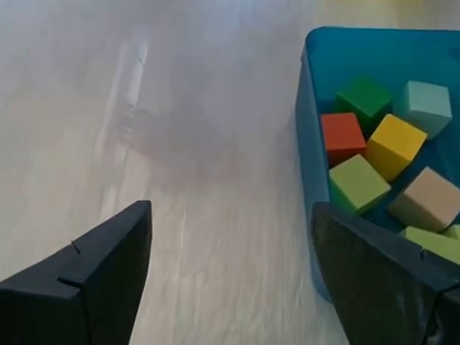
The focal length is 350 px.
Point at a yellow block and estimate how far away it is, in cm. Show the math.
Pixel: (396, 142)
Opposite edges: (373, 135), (411, 160)
Apparent span = sqrt((411 - 373)**2 + (160 - 135)**2) = 45 px
Physical span ~ 2.8 cm
Distance from the camera = focal length * physical span / apparent span = 350 * 2.8 / 45 = 21.8 cm
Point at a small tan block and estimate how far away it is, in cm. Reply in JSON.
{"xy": [427, 205], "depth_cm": 21.4}
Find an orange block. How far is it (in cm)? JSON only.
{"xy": [345, 142], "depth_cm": 23.9}
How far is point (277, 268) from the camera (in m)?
0.231
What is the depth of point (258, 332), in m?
0.211
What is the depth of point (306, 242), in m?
0.240
